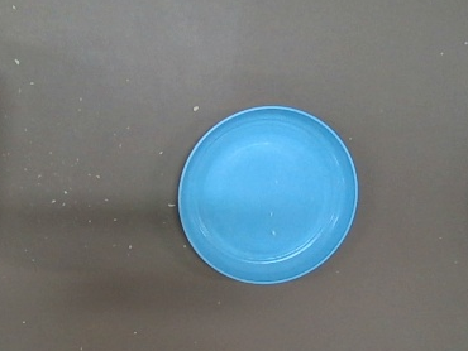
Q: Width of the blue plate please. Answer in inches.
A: Around 7.8 inches
